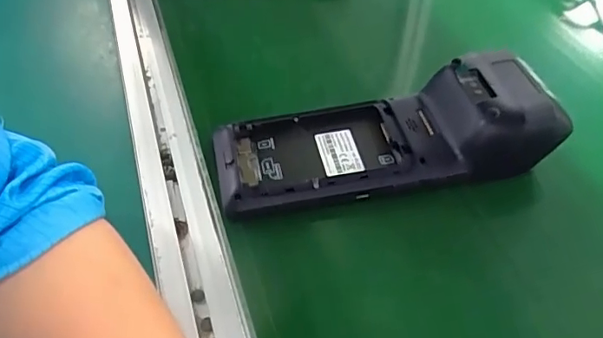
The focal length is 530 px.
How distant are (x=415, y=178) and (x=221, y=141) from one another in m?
0.135

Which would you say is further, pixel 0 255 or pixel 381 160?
pixel 381 160

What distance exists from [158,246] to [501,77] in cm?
24.2

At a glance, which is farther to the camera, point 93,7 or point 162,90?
point 93,7

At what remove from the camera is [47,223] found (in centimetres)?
25.5

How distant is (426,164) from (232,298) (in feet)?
0.490

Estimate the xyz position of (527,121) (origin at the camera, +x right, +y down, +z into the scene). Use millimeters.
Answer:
(135, -29, 330)

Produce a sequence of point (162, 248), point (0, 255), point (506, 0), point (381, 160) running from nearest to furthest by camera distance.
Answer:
point (0, 255) → point (162, 248) → point (381, 160) → point (506, 0)

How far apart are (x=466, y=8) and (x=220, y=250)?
627 mm

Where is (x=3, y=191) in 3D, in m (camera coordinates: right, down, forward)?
(-0.142, 0.011, 0.245)

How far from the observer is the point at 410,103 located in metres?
0.377

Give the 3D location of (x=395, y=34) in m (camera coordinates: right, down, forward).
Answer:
(0.150, -0.218, 0.859)

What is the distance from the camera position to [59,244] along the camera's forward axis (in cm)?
25.0

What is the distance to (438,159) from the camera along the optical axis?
35.4cm

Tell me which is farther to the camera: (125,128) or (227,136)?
(125,128)

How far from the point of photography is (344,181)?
34.6cm

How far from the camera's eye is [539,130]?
0.335 metres

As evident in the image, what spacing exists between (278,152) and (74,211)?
153 mm

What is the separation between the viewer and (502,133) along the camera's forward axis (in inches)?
13.31

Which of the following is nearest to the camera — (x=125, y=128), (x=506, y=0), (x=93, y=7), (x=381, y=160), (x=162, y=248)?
(x=162, y=248)

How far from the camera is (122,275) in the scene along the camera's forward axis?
0.256m

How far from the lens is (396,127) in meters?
0.367

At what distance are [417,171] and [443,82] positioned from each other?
6.4 cm
